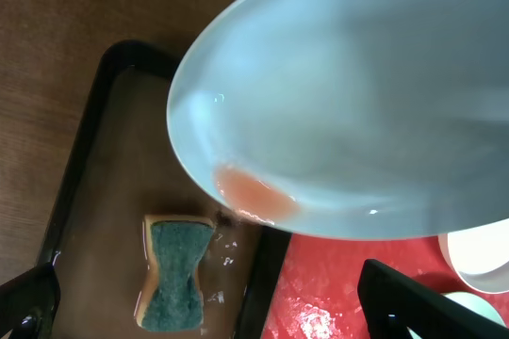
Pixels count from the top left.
How far above or below the gripper's pointing line is the red tray at pixel x=334, y=292 in the wrist camera image (cm)? Use signs: + is up.
-18.4
How far does the arm still need to advance before the fingertips are even with the red tray at pixel x=334, y=292 (cm)?
16.0
Which way to the red tray at pixel x=334, y=292 from the tool tip, left or right?
right
